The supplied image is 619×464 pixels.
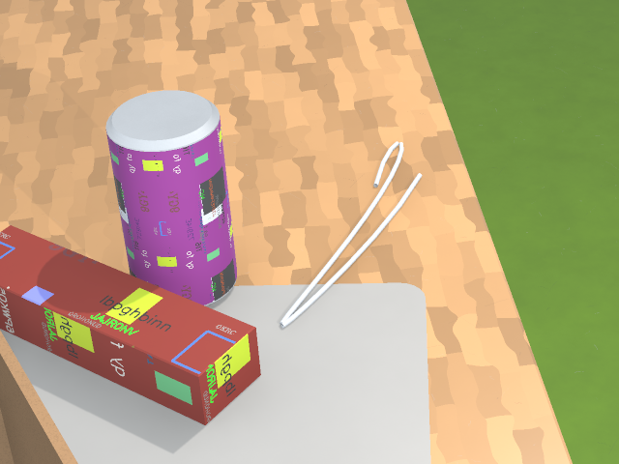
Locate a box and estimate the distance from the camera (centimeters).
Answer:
(124, 327), 78.6 centimeters

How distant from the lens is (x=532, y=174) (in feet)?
6.772

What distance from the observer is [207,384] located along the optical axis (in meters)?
0.757

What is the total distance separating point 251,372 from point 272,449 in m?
0.056

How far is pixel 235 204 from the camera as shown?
3.114 feet

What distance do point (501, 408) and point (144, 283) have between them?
219mm

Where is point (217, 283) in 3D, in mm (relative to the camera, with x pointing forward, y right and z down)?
(848, -56, 31)

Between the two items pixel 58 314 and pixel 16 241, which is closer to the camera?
pixel 58 314

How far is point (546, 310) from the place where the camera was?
179.7 centimetres

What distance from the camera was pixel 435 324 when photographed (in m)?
0.830

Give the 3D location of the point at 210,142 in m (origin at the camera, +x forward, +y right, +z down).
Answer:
(0.799, -0.057, -0.051)

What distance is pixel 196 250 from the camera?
827 millimetres

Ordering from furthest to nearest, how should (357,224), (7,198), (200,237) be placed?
(7,198) > (357,224) > (200,237)

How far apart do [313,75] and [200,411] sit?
401 millimetres

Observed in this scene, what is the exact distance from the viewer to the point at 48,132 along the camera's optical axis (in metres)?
1.045

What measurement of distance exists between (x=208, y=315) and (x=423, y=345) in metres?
0.127

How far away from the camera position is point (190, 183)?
0.800 metres

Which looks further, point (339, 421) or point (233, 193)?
point (233, 193)
